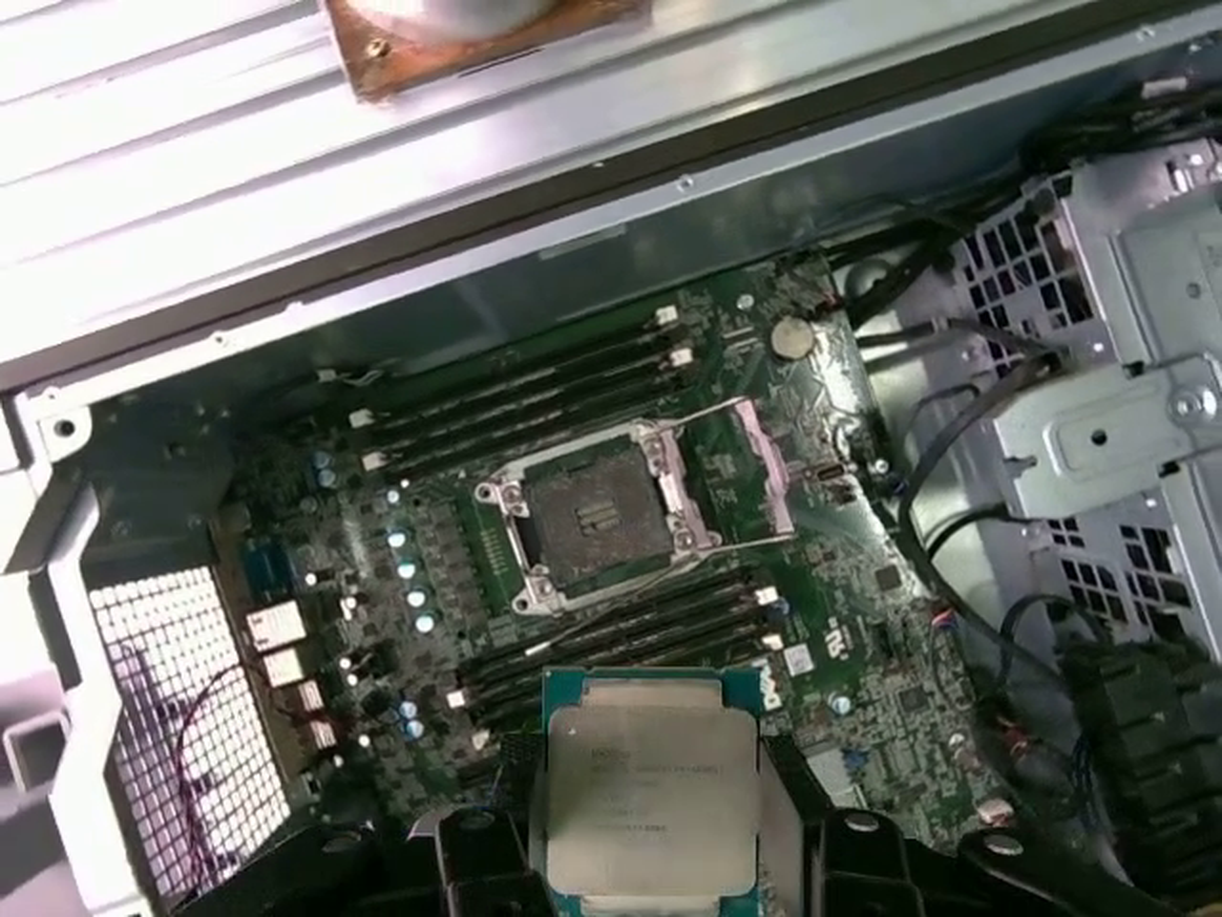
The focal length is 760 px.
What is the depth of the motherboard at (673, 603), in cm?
35.3
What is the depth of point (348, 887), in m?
0.097
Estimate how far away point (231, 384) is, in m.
0.268
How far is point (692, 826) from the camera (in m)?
0.152
